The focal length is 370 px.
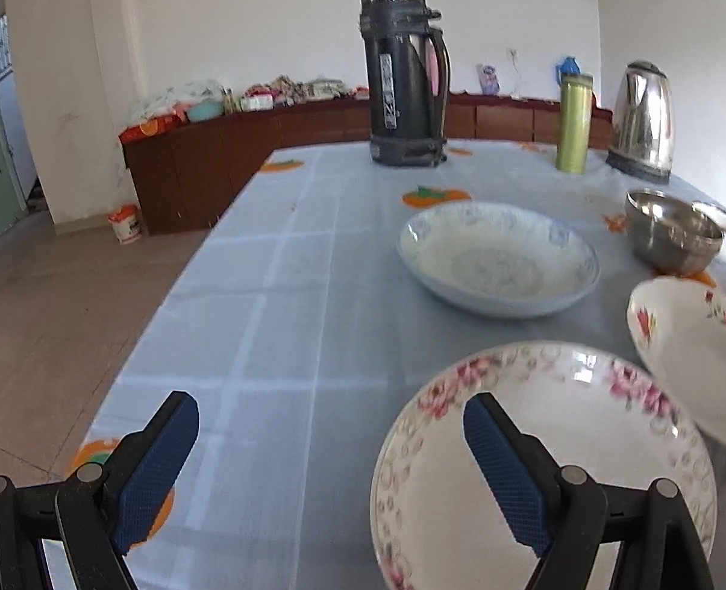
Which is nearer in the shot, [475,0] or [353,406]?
[353,406]

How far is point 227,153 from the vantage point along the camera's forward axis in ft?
7.116

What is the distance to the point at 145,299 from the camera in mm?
1819

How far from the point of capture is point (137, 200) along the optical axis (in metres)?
2.594

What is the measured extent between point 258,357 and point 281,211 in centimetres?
26.4

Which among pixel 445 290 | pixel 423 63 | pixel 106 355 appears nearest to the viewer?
pixel 445 290

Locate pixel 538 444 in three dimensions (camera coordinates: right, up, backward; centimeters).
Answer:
(4.5, -3.7, -8.0)

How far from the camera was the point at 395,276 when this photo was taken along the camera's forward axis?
0.315 metres

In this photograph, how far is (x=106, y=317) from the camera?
66.75 inches

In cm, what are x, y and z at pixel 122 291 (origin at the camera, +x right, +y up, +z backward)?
(-143.8, 2.1, -189.4)

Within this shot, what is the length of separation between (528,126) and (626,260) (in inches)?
85.20

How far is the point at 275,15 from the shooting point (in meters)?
1.986

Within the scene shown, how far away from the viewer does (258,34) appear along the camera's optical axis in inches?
81.02

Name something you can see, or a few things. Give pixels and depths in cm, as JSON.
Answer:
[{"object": "pink-flowered plate", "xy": [555, 422], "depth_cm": 17.7}, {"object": "table", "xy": [265, 301], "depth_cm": 29.6}]

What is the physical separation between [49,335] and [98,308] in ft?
1.195

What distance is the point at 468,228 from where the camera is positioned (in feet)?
1.159

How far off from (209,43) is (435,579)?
2976mm

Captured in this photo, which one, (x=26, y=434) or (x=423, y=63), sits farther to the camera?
(x=26, y=434)
